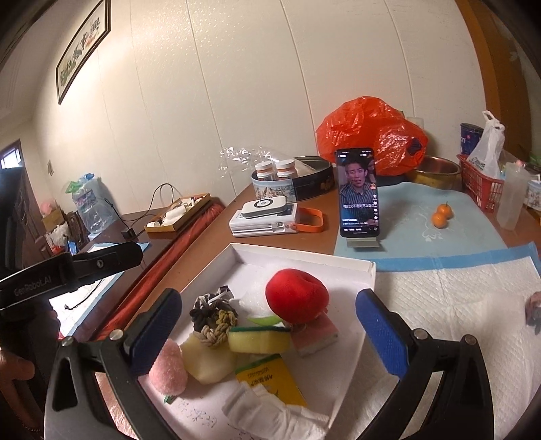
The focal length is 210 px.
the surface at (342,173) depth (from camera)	348 mm.
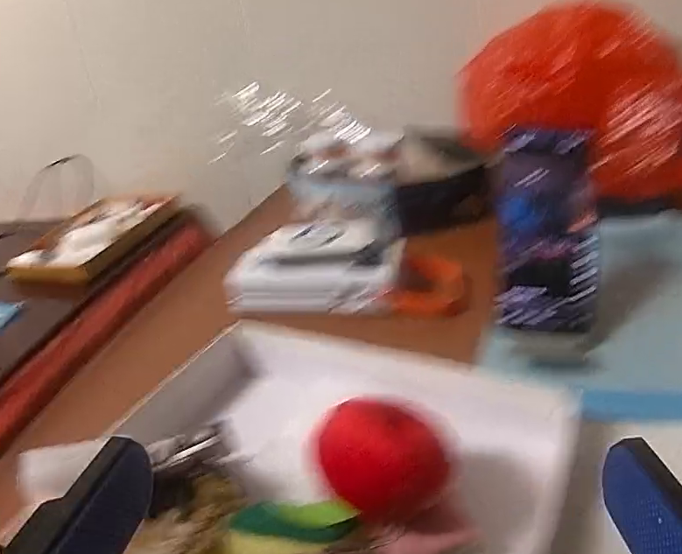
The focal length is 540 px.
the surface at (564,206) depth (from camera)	377 mm.
